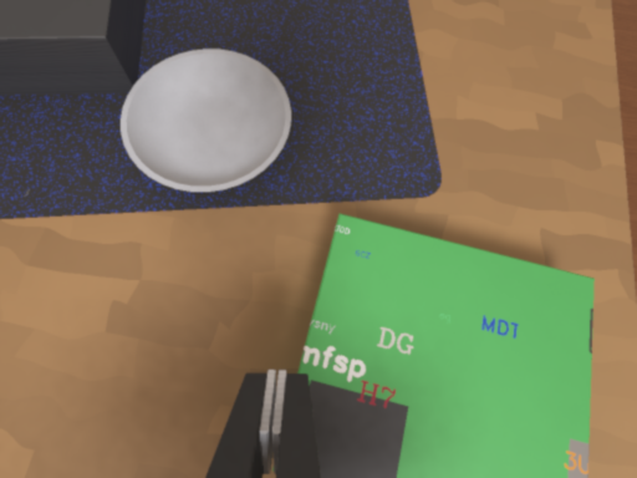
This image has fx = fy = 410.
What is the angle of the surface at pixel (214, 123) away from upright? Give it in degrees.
90 deg
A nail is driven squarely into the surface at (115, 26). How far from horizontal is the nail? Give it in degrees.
0 deg
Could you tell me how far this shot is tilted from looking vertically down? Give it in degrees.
19 deg
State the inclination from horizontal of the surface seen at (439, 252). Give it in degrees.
0 deg
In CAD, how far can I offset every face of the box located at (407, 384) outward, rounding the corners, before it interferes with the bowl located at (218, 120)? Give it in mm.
46 mm
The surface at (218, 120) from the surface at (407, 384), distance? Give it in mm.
172 mm
